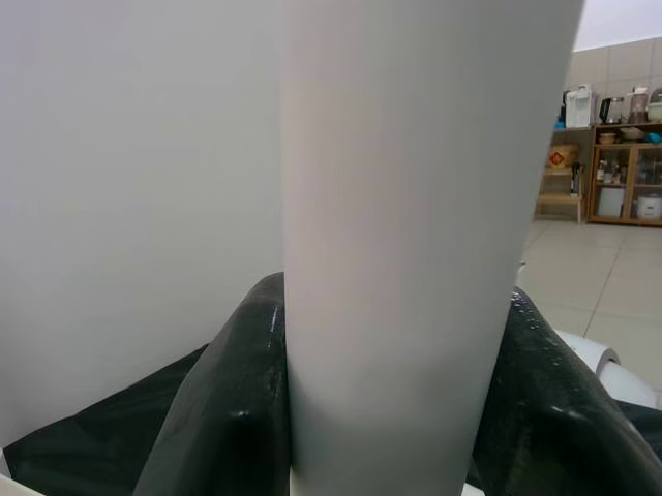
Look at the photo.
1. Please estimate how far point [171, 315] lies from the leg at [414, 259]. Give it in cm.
67.8 centimetres
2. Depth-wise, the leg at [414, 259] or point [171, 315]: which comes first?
the leg at [414, 259]
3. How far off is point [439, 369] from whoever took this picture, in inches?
2.2 inches
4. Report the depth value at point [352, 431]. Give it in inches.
2.4 inches
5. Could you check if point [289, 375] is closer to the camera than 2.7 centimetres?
no
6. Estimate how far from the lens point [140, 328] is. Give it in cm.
62.6 centimetres
